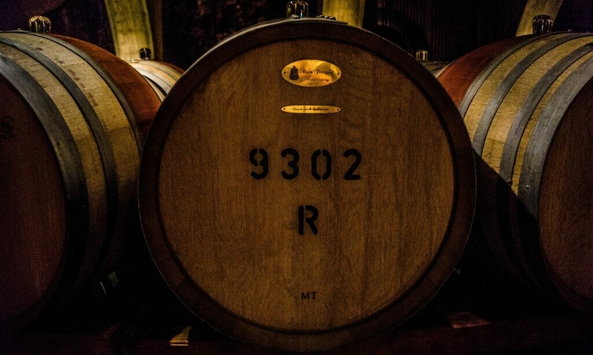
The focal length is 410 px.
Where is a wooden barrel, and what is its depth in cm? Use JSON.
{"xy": [158, 74], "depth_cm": 149.9}
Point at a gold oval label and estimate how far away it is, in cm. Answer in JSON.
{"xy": [311, 73], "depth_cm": 78.4}
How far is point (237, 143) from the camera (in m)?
0.81
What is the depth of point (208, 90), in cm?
78.9
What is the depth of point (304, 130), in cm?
80.5
